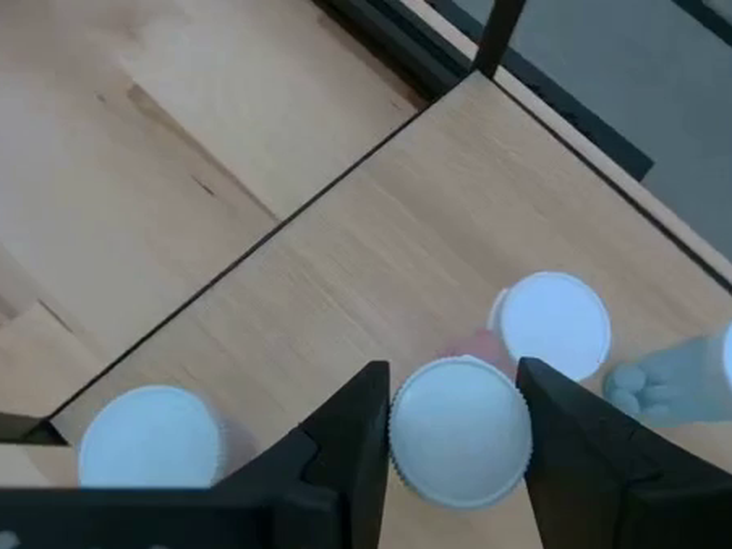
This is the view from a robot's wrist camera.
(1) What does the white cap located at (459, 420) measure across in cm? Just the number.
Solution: 2.4
